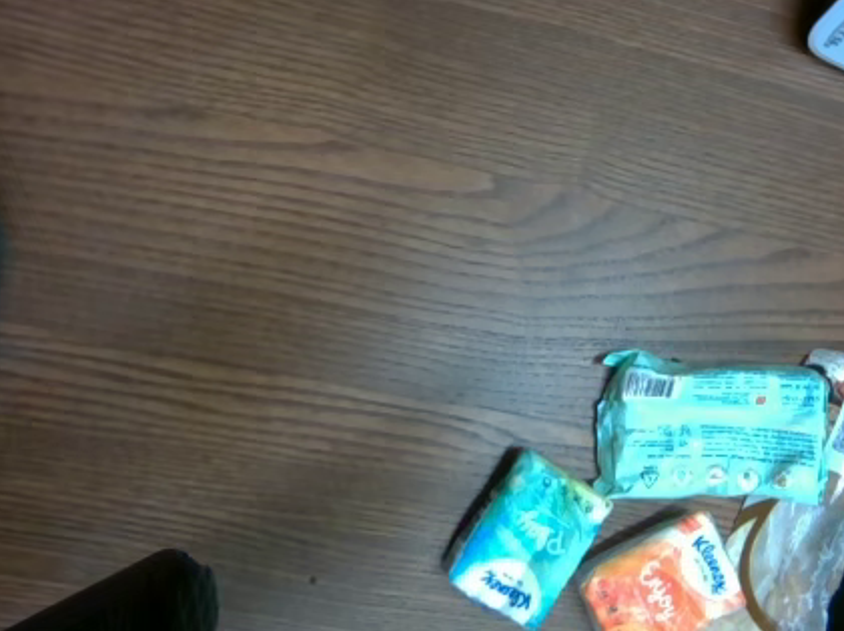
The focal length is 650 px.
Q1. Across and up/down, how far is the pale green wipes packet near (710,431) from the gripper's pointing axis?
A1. 3.9 inches right and 4.2 inches down

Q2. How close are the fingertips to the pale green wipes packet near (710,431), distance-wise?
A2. about 10.1 inches

